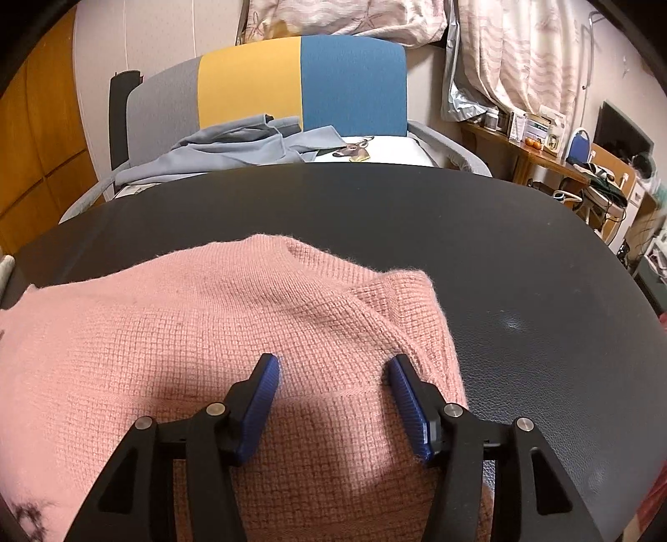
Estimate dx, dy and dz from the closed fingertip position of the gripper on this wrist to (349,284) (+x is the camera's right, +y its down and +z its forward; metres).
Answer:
(0.008, -0.041, 0.014)

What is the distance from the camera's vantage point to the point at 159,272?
0.516 feet

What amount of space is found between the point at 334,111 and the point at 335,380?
0.918 metres

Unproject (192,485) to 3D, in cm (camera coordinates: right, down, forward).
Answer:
(-3.3, 4.6, 4.1)

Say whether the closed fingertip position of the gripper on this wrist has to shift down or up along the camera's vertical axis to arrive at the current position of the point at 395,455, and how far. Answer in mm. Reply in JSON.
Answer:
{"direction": "down", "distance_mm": 30}

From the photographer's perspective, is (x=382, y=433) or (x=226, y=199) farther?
(x=226, y=199)

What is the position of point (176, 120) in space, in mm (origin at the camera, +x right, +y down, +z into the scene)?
(-594, -652, 673)

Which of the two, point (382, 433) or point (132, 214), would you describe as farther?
point (132, 214)

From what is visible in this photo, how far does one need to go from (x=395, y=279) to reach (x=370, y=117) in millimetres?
881

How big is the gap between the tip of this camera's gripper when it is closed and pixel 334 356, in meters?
0.019

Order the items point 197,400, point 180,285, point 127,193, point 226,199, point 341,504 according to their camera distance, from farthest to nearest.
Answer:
point 127,193 > point 226,199 > point 180,285 > point 197,400 > point 341,504

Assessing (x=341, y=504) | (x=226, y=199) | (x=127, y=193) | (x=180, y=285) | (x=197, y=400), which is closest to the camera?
(x=341, y=504)

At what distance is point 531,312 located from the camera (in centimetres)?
16.4

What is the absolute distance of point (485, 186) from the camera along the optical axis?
1.125ft

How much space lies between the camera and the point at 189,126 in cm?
69.7

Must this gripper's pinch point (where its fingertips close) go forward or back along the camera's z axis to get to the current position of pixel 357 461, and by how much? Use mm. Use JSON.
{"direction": "back", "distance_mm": 44}

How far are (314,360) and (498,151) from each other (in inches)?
56.27

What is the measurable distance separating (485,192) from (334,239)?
27.4 cm

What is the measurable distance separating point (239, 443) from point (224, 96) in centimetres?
101.3

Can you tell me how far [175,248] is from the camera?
227mm

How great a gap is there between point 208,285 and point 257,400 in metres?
0.094

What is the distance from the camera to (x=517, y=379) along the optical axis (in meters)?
0.127

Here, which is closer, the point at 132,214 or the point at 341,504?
the point at 341,504

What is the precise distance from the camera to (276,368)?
105 millimetres

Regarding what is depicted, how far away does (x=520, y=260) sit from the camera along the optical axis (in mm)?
211

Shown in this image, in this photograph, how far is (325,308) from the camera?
0.127 m

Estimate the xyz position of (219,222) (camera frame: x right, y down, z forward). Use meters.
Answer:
(-0.125, -0.076, 0.255)
